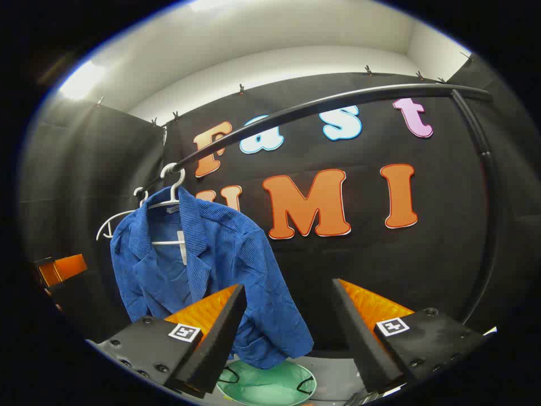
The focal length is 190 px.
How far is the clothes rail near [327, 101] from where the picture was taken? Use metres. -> 0.165 m
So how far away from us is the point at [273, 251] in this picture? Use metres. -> 0.804 m
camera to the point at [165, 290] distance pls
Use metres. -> 0.327 m
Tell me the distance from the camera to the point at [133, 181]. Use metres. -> 0.941 m
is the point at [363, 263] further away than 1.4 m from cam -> no
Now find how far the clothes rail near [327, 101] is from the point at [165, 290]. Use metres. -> 0.501 m
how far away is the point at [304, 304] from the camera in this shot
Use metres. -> 0.764 m
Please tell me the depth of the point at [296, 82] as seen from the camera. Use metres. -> 0.832 m
